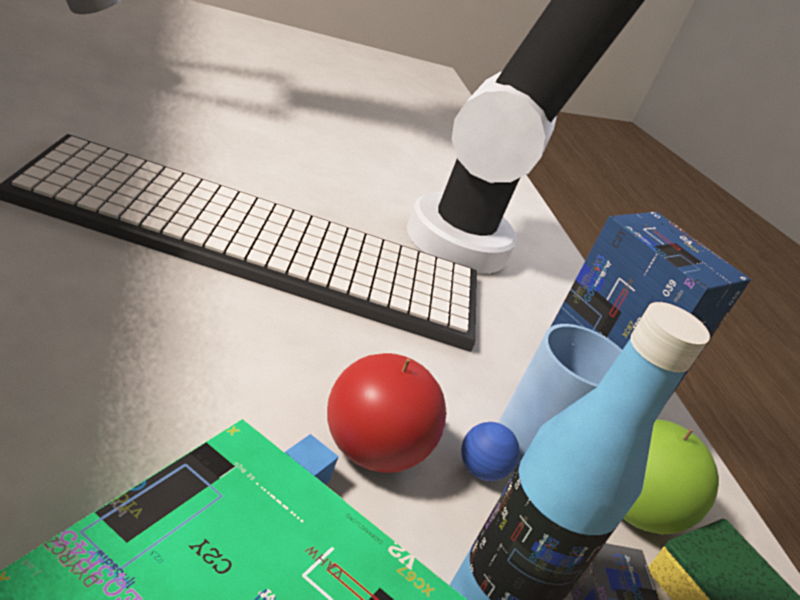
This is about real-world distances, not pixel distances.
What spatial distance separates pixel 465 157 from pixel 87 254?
359mm

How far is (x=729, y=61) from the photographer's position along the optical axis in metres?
3.833

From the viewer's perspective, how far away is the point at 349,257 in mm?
723

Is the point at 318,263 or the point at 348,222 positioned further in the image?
the point at 348,222

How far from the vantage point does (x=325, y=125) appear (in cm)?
100.6

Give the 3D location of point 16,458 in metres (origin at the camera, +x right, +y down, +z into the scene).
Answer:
(-0.229, 0.094, 0.453)

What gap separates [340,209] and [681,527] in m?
0.472

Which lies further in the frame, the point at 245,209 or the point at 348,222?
the point at 348,222

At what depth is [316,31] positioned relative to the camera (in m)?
3.206

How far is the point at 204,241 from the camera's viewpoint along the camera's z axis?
67.2 cm

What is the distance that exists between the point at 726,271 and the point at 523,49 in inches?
11.08

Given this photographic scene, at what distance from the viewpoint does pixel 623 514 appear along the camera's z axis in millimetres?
386

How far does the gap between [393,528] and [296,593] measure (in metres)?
0.141

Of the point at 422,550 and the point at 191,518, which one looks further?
the point at 422,550

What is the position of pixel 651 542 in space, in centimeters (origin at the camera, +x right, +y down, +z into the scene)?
(18.7, 18.0, 56.4)

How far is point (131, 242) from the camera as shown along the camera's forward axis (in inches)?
26.03

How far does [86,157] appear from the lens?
0.720m
